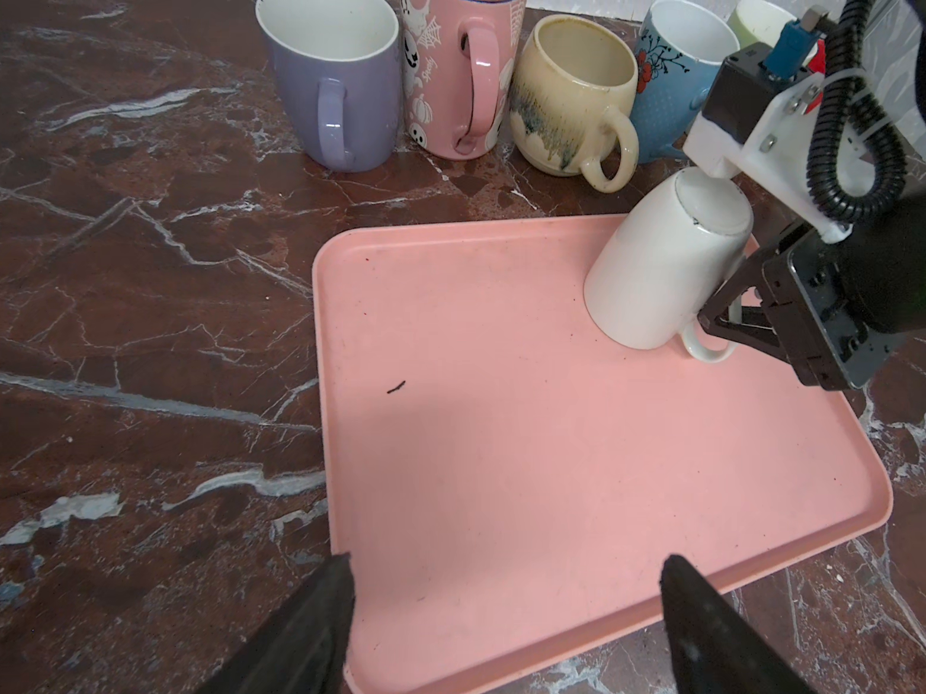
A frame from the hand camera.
Prompt: Point the gripper at the white mug located at [665, 270]: going by the camera picture, up or down?
Response: Up.

Prompt: What distance is the pink tray located at [560, 461] from the camera at (mm)? No need to be exact.
Response: Approx. 258mm.

Prompt: Relative to my fingertips, how far to the side is the pink tray located at [560, 461] (mm)? No need to be exact.
Response: 34mm right.

Prompt: Compute the distance along the gripper's forward axis from the finger tips to the white mug located at [665, 270]. In mm, please. No need to be exact.
Response: Approx. 179mm.

Prompt: Do I correct left or right to get aligned with the white mug located at [665, 270]?
Response: Right.

